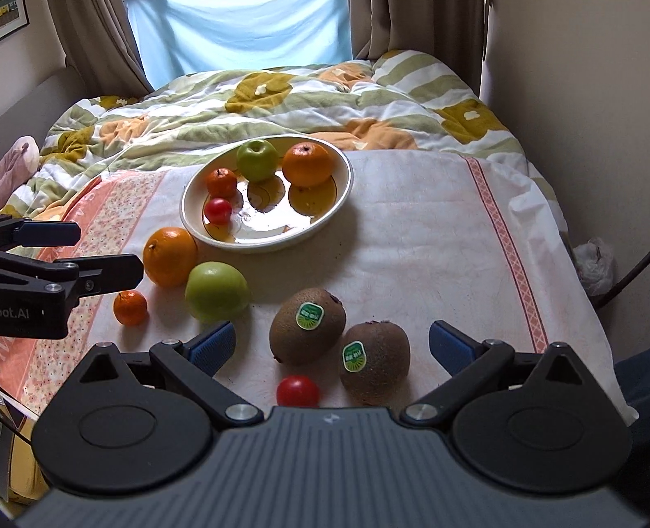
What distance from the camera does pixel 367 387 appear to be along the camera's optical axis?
0.190 m

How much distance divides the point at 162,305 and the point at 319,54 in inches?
57.66

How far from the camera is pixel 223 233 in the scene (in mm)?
319

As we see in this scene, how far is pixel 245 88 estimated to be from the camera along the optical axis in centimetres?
93.4

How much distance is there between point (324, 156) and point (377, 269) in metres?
0.141

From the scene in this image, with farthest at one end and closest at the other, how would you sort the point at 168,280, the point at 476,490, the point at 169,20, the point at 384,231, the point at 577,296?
1. the point at 169,20
2. the point at 384,231
3. the point at 168,280
4. the point at 577,296
5. the point at 476,490

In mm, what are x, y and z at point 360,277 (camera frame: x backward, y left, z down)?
(-280, -33, 12)

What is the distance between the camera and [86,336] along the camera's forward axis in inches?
10.07

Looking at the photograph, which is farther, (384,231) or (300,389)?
(384,231)

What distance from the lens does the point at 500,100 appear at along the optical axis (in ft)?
3.225

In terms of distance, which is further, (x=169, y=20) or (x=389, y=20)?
(x=169, y=20)

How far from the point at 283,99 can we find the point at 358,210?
0.686m

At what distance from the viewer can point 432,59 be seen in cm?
88.3

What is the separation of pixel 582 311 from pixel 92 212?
63.7 centimetres

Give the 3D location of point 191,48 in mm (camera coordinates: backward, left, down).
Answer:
(-1194, 708, -1118)

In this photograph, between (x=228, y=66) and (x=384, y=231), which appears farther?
(x=228, y=66)

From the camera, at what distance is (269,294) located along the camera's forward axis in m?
0.276

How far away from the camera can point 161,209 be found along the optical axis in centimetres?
36.9

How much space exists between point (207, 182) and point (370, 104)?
639 mm

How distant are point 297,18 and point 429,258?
145.4cm

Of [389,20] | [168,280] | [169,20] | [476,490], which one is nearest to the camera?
[476,490]

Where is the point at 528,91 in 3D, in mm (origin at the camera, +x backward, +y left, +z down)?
(-777, -723, -603)

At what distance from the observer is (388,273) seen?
11.01 inches
